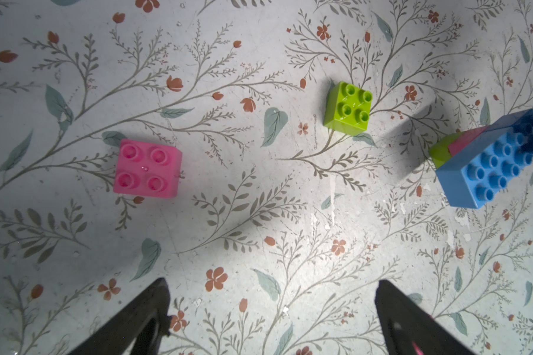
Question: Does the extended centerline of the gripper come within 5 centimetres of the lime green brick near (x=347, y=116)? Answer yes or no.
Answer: no

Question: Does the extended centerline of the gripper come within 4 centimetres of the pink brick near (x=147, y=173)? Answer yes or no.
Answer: no

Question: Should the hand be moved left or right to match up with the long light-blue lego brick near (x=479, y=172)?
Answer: right

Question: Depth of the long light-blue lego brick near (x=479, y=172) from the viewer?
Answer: approx. 14.3 centimetres

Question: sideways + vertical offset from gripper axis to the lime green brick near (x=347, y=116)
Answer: right: 5.4 centimetres, then up: 5.7 centimetres

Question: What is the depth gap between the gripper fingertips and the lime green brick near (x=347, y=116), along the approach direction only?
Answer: approx. 10.0 centimetres

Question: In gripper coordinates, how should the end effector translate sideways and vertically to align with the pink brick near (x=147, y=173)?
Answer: left: 8.3 centimetres, then up: 3.4 centimetres

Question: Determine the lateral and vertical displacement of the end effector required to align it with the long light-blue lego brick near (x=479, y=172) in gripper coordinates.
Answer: right: 14.4 centimetres, then up: 2.7 centimetres

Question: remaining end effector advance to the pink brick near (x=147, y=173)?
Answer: approx. 5.1 centimetres

